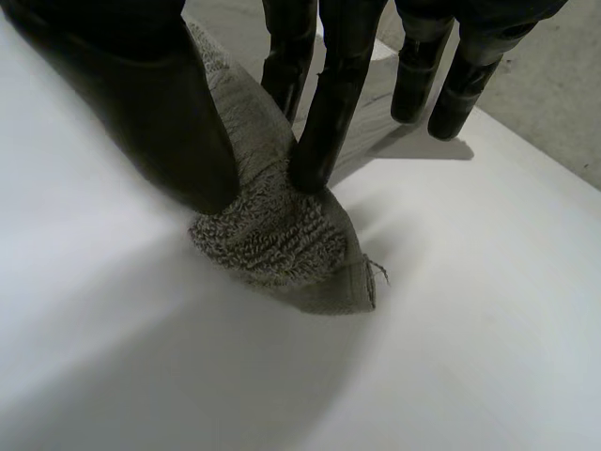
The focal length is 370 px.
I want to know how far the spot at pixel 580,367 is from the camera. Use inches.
About 10.3 inches.
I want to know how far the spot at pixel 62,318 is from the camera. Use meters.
About 0.173 meters.
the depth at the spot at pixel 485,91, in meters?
About 0.594 meters.
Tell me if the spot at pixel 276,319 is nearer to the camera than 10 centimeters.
No.
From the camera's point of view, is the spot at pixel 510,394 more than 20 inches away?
No.
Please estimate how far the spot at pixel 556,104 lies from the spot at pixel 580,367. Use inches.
About 17.2 inches.
